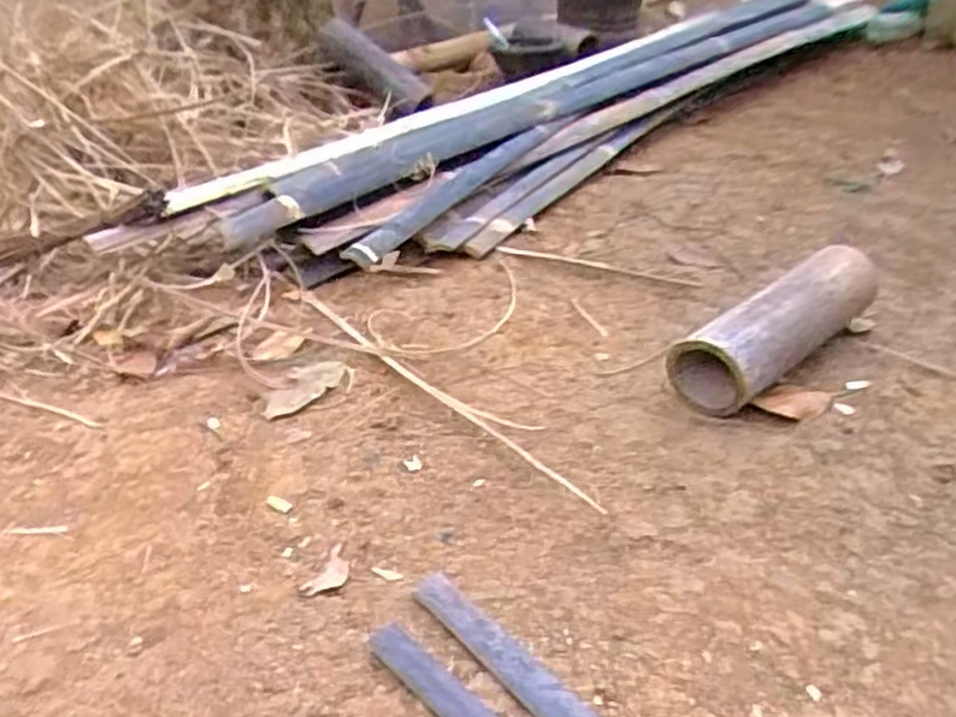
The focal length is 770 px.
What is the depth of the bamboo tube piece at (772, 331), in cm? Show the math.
Opposite edges: (677, 395), (876, 266)
Real span ≈ 27.5 cm
Span in pixels = √((876 − 677)² + (395 − 266)²) = 237 px
Depth = focal length × real span / span in pixels = 770 × 27.5 / 237 = 89.3 cm
